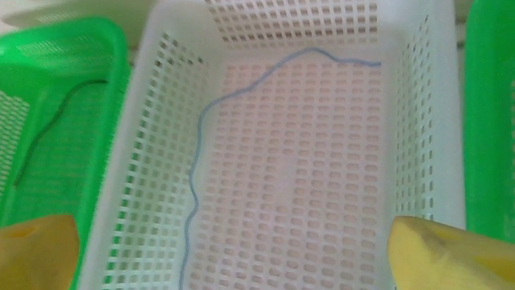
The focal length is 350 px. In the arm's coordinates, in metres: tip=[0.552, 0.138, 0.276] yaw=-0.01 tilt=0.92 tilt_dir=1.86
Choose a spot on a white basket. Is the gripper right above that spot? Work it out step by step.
White basket: at (333, 148)
Going straight down, the gripper lands at: (333, 249)
Offset right in the picture ≈ 0.010 m
Offset up in the picture ≈ 0.091 m
Picture right, in the arm's axes = (cos(yaw), sin(yaw)) = (cos(-0.01), sin(-0.01)) = (1.000, -0.010)
Picture up, in the arm's axes = (-sin(yaw), cos(yaw)) = (0.010, 1.000)
Move = offset right × picture right + offset up × picture up = 0.010 × (1.000, -0.010) + 0.091 × (0.010, 1.000) = (0.011, 0.091) m
Target = tip + move = (0.552, 0.138) + (0.011, 0.091) = (0.563, 0.229) m
Distance to move = √(0.011² + 0.091²) = 0.092 m
Lined up (within 0.02 m)? 0.092 ≥ 0.02, so no
